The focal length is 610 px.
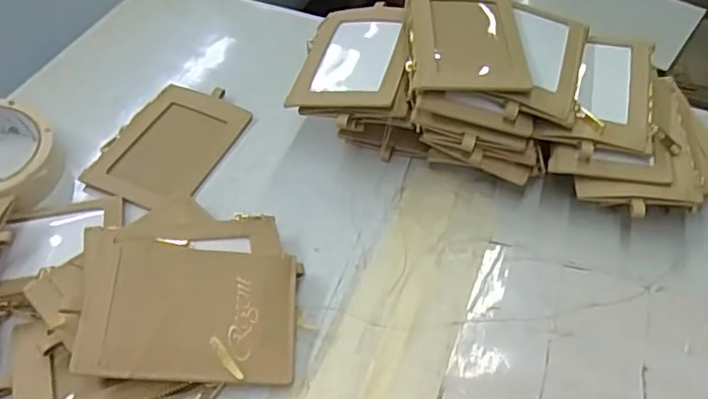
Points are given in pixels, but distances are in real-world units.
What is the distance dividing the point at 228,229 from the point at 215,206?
0.039 metres

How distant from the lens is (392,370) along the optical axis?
33.8cm

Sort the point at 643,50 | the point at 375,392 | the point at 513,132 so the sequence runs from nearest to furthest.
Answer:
the point at 375,392 → the point at 513,132 → the point at 643,50

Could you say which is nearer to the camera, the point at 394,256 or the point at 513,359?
the point at 513,359

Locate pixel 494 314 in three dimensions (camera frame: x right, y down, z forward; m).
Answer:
(0.083, 0.067, 0.359)

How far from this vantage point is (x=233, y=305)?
33.5 centimetres

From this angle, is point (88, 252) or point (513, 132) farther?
point (513, 132)

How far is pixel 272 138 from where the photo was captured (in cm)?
45.4

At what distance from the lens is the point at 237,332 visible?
0.329m

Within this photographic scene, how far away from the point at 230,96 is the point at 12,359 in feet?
0.775

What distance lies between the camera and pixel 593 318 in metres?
0.357

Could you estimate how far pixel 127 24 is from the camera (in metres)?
0.537

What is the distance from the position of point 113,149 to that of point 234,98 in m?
0.098

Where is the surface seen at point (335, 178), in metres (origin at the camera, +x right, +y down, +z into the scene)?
(-0.013, -0.015, 0.432)

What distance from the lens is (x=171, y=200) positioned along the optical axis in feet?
1.321

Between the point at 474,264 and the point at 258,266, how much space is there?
0.135 meters

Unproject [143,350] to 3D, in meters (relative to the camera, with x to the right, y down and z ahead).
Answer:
(-0.107, 0.076, 0.312)

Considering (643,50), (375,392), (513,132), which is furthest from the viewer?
(643,50)

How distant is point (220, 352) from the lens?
0.321 metres

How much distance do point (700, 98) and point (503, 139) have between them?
1.408 m

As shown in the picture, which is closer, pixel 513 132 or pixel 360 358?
pixel 360 358

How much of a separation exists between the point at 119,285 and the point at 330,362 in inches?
4.75

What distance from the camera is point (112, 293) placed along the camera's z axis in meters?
0.322
